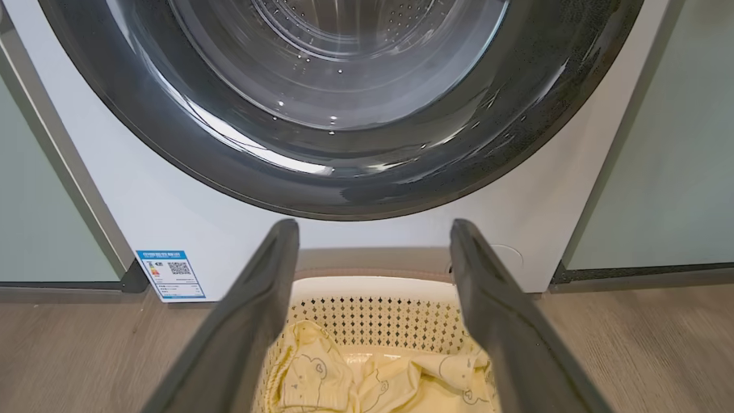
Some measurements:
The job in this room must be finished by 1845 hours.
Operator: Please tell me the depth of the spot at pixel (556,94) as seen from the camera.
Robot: 13.6in
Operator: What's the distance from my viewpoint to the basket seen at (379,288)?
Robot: 20.6in
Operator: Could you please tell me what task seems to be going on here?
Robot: The gripper seems to be handling laundry at a washing machine.
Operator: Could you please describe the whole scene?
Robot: A white front-loading washing machine with a dark round door stands between pale green panels on a wooden floor. In front of it is a cream perforated basket holding yellow patterned cloth. Two dark gripper fingers reach in from the bottom of the view.
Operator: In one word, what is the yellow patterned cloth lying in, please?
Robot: Basket
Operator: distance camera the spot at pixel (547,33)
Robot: 12.6in
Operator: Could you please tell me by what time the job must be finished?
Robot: The job must be finished by 1845 hours.
